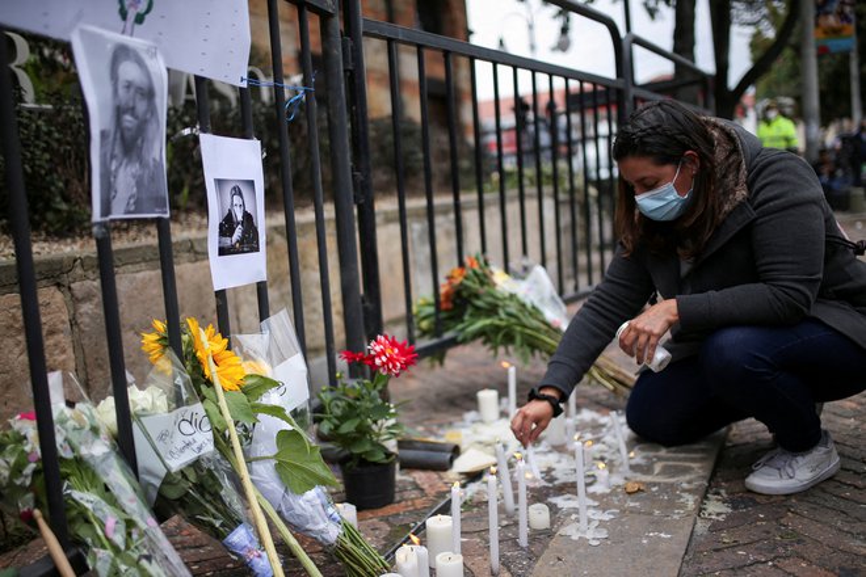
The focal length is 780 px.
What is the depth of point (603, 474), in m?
2.490
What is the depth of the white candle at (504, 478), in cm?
227.1
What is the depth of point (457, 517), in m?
1.912
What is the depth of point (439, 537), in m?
1.995
